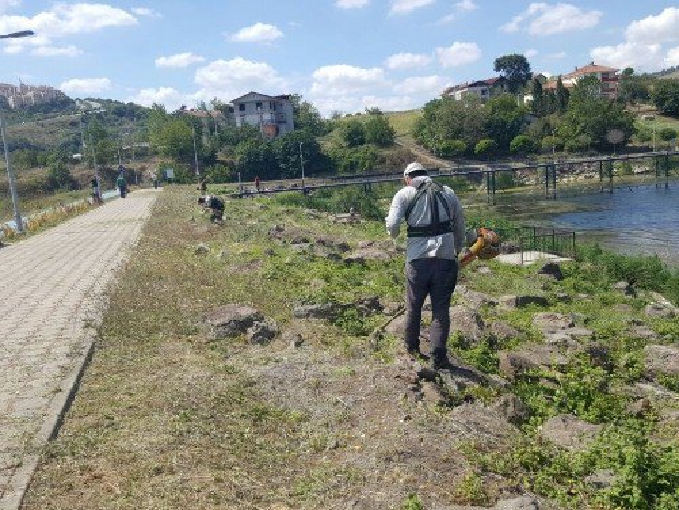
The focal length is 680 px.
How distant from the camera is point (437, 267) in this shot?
241 inches

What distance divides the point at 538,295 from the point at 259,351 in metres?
6.81

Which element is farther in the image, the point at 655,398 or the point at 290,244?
the point at 290,244

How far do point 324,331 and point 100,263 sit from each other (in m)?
7.00

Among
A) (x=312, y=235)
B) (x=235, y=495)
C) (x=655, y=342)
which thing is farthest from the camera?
(x=312, y=235)

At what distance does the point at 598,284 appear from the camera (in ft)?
51.5

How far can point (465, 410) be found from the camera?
5.44 meters

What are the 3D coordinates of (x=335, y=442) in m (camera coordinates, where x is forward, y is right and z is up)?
(4.90, -0.03, -1.34)

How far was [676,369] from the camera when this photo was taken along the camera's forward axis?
7767 mm

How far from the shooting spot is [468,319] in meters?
8.35

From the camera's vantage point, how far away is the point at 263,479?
4329 millimetres

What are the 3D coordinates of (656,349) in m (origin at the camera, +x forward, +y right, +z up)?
(8.30, 3.86, -1.15)

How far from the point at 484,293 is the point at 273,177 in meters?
55.8

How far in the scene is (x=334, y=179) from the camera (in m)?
59.1

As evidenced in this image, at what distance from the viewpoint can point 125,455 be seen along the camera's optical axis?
15.0 feet

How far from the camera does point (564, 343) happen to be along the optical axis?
8.64 metres

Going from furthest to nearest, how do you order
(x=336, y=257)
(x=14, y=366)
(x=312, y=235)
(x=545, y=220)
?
(x=545, y=220) → (x=312, y=235) → (x=336, y=257) → (x=14, y=366)

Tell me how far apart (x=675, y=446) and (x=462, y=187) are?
62.7 m

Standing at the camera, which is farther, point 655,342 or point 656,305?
point 656,305

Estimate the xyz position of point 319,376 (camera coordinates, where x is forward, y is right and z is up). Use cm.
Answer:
(632, -19, -112)

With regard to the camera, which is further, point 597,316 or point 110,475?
point 597,316

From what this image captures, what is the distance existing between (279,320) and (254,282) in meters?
2.48

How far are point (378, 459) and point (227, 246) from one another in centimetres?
1098
